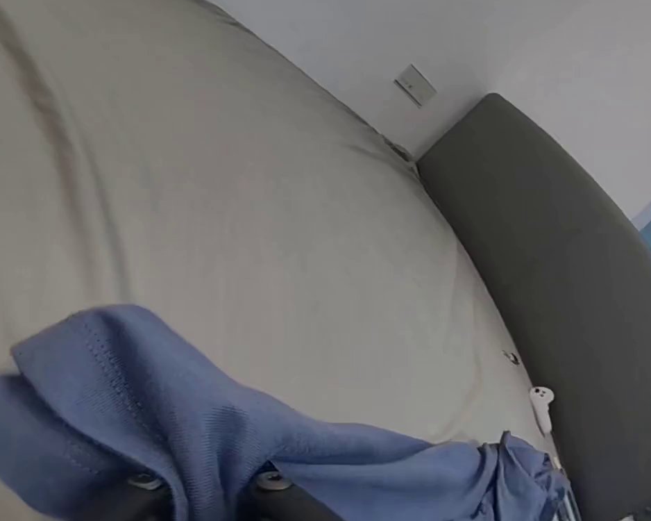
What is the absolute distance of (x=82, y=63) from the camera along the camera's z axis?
0.312 metres

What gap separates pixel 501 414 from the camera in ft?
1.943

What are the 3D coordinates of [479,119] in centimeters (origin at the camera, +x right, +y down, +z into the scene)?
(64.4, -55.8, 149.4)

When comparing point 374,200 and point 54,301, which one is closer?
point 54,301

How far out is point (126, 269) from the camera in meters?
0.206

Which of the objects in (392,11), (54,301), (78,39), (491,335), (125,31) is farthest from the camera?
(392,11)

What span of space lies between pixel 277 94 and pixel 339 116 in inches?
15.95

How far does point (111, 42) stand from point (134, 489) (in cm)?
50.1

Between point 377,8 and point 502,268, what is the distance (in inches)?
37.62

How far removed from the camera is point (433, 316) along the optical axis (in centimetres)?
58.6

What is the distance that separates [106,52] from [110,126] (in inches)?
6.66

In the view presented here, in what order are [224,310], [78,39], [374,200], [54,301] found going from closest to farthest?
[54,301]
[224,310]
[78,39]
[374,200]

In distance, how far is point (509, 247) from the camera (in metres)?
1.216

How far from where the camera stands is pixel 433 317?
0.586m

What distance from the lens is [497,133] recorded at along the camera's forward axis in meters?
1.406

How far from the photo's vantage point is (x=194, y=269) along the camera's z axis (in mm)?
253

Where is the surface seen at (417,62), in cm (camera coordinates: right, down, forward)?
(38.8, -74.9, 140.4)

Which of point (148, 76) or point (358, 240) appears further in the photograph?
point (358, 240)

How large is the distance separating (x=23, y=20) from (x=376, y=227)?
571mm

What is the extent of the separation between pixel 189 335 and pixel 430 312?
0.442 meters

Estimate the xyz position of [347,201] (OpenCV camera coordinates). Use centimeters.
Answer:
(3.6, -9.2, 62.0)

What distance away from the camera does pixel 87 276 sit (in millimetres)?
181
